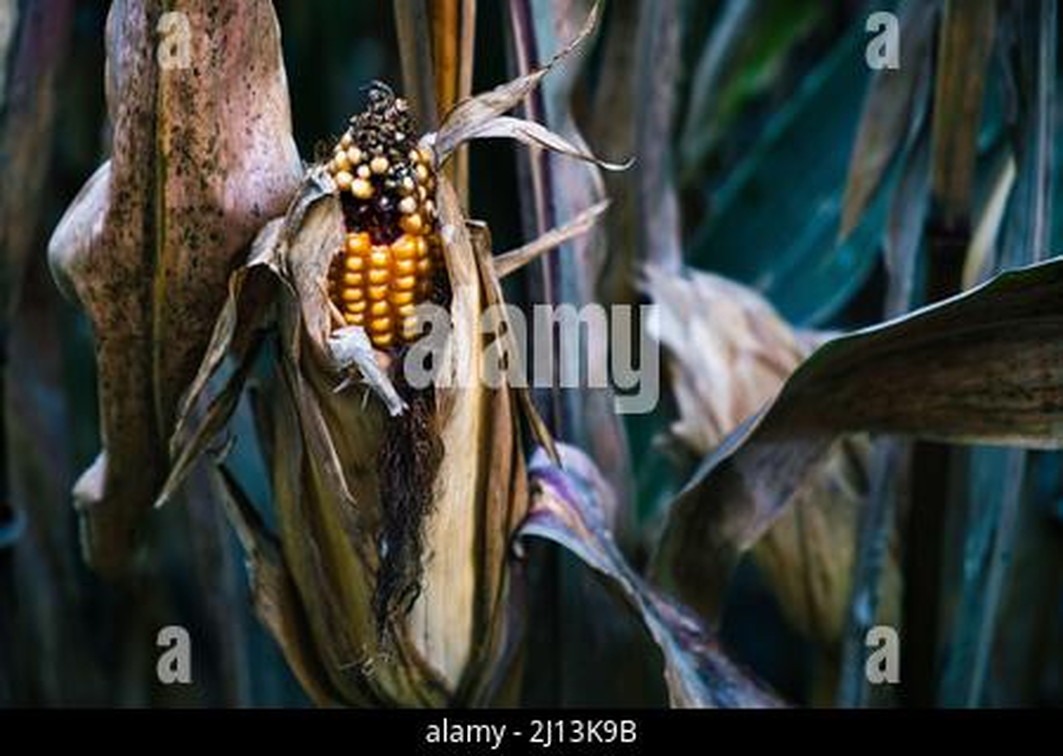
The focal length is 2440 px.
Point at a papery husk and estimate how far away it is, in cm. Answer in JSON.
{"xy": [348, 480], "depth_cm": 84.3}
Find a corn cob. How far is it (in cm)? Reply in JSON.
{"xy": [383, 223], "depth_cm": 80.3}
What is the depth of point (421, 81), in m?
0.873
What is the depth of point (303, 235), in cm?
79.8
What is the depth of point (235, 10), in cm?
80.6
